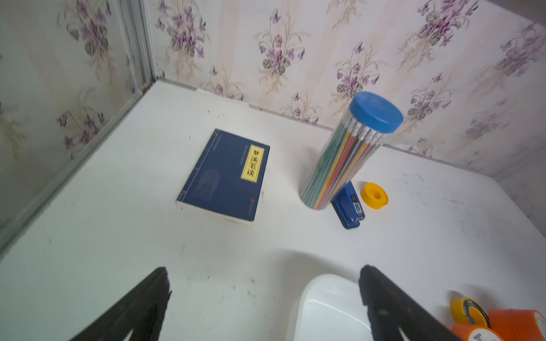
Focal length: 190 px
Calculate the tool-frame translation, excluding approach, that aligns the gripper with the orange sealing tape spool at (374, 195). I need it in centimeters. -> The sideways and vertical offset from the gripper's axis to the orange sealing tape spool at (374, 195) is 23.7 cm to the right and 16.1 cm down.
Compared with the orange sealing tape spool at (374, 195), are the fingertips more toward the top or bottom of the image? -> The fingertips are closer to the bottom edge than the orange sealing tape spool at (374, 195).
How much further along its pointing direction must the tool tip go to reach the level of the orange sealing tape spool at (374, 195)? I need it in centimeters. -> 29.8 cm more.
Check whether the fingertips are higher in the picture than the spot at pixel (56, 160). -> No.
